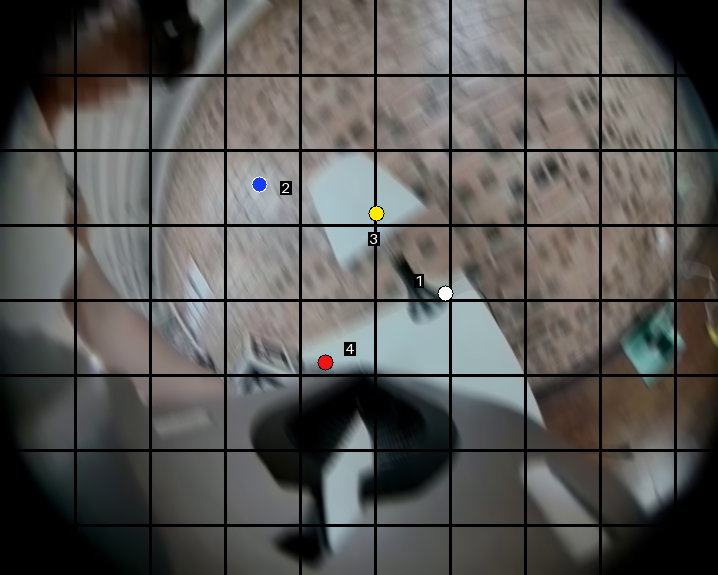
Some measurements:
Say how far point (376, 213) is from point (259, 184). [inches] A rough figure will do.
21 in.
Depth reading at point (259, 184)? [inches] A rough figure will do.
21 in.
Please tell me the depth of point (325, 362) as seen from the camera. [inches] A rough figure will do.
18 in.
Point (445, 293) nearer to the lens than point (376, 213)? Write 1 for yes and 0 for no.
0
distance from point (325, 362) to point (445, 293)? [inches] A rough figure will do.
15 in.
